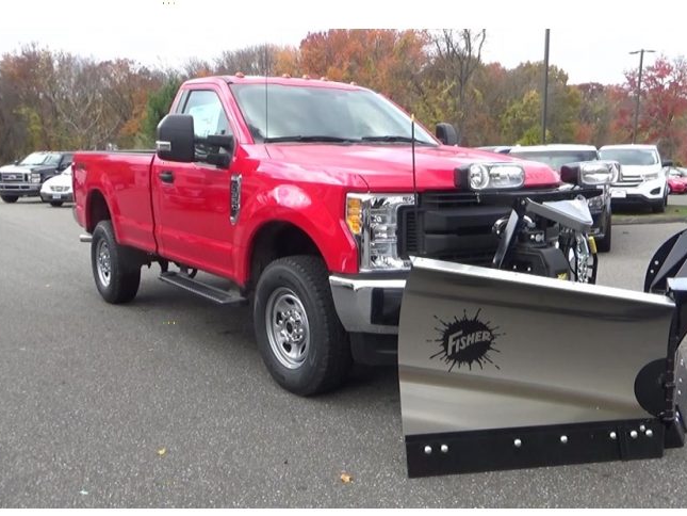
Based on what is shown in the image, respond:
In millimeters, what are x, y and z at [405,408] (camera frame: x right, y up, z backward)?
(287, -699, -3346)

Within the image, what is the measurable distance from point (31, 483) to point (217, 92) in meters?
3.12

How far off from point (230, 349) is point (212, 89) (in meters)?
2.00

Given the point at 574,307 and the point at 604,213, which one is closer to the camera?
the point at 574,307

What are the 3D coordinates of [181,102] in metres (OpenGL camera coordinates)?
(-1.34, 1.28, -6.09)

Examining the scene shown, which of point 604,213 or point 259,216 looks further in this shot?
point 604,213

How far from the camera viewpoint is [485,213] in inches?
159

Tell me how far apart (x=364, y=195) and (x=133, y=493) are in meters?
1.83

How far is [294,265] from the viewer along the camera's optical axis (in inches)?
170

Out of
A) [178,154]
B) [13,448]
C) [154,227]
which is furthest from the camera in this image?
[154,227]

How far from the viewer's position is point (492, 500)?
3.14 metres

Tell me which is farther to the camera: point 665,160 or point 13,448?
point 665,160

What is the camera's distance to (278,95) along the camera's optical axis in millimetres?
5420

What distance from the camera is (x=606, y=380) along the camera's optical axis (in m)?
3.37

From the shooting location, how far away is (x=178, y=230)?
18.7ft

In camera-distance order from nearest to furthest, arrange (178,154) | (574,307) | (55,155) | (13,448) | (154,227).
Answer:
(574,307) < (13,448) < (178,154) < (154,227) < (55,155)

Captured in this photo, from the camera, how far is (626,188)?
1539 centimetres

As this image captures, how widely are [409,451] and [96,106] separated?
41.4 m

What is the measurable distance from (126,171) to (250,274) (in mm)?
2394

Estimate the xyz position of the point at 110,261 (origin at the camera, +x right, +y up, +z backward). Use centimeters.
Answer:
(-231, -4, -730)

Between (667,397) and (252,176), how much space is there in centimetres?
270

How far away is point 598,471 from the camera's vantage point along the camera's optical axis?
3345 mm

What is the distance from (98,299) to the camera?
7818mm
